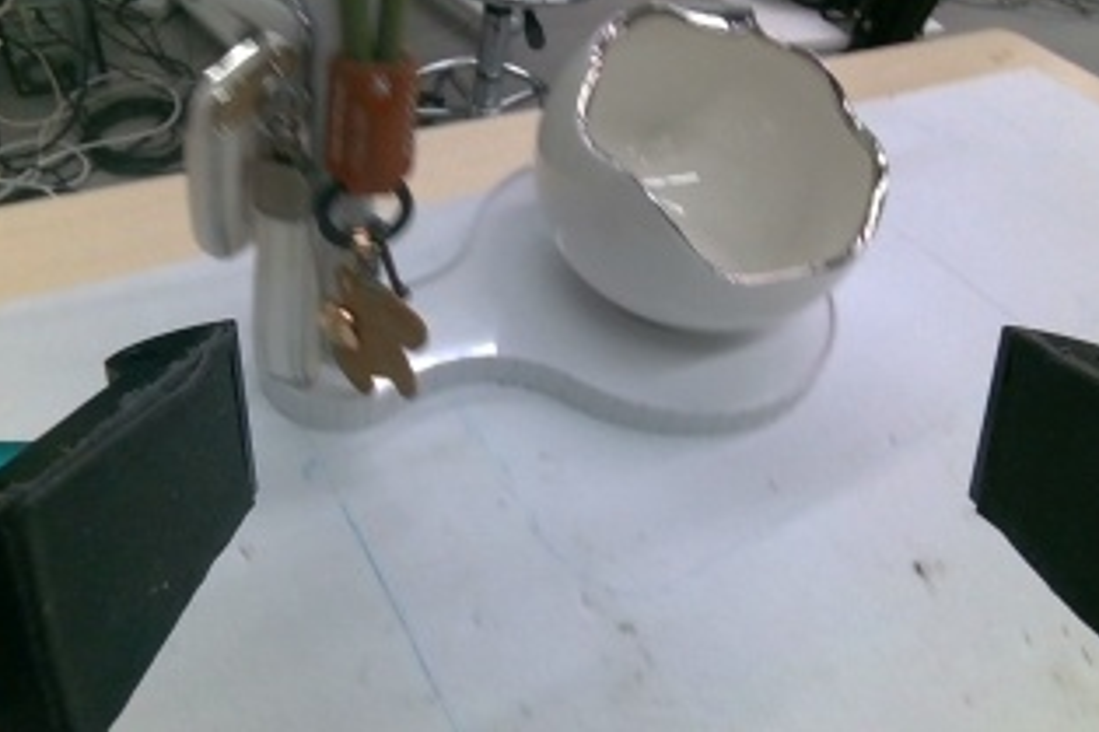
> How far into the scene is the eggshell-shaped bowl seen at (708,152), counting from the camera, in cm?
34.6
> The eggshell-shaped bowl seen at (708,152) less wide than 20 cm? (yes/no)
yes
